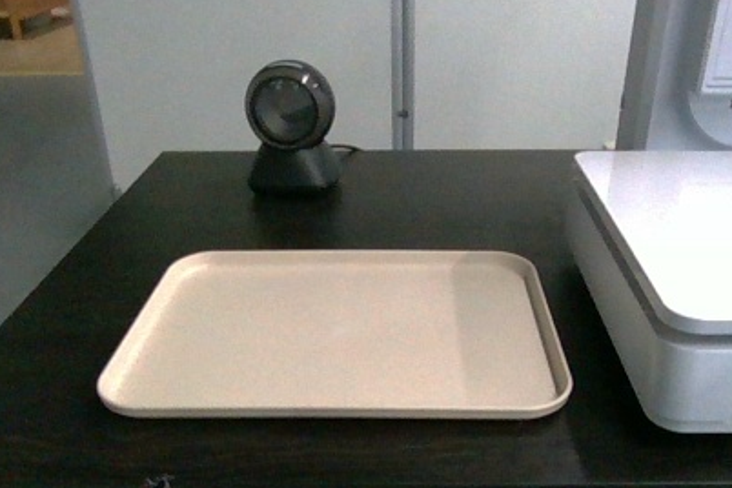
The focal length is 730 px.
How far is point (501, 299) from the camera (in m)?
0.574
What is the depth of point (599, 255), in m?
0.520
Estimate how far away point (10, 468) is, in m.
0.414
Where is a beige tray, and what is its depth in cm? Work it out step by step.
Pixel: (396, 335)
Edges: (126, 335), (556, 335)
Size in pixels = 556 - 126 = 430 px
Physical size ~ 30.3 cm
Distance from the camera = focal length * physical size / size in pixels = 730 * 30.3 / 430 = 51.4 cm
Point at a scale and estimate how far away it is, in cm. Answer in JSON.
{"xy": [720, 335], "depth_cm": 38.9}
